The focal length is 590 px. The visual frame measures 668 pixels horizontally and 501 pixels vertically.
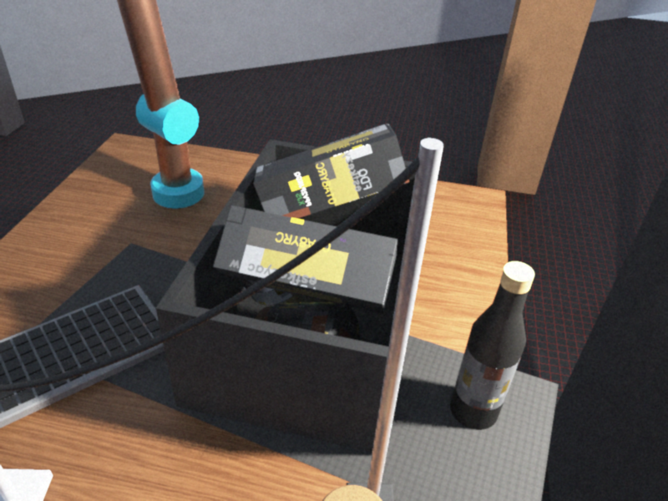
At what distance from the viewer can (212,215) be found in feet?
3.377

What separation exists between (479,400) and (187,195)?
612mm

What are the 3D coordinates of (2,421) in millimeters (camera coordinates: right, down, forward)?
(-385, 198, 680)

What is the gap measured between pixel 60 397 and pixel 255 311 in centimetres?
27.2

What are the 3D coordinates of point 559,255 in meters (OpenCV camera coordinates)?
(0.827, 0.017, 2.154)

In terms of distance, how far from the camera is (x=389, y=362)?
466 mm

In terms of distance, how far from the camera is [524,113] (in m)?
2.251

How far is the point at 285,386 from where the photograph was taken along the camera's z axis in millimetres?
642

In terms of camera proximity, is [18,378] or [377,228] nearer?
[18,378]

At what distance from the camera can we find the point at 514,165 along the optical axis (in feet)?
7.851

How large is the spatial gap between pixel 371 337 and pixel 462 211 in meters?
0.368

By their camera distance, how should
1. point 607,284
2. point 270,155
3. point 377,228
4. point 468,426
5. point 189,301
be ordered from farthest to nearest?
1. point 607,284
2. point 377,228
3. point 270,155
4. point 468,426
5. point 189,301

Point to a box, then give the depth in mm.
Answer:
(330, 174), 769 mm

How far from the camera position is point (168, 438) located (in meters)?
0.686

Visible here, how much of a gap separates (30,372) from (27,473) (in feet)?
0.464

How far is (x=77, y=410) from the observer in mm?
710

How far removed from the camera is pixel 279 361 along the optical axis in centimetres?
61.8

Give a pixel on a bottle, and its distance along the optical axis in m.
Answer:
(493, 351), 0.627 m
